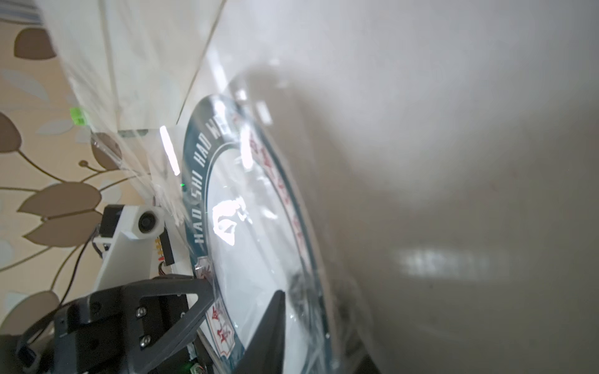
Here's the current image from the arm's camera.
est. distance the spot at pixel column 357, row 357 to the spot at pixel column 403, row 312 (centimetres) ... 2.0
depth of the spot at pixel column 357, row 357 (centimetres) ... 6.2
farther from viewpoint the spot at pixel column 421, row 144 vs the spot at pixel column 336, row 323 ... spot at pixel column 336, row 323
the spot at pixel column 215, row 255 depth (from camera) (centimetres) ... 18.5
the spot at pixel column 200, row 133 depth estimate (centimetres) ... 13.2
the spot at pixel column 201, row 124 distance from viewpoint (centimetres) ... 12.8
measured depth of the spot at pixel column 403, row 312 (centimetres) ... 6.9
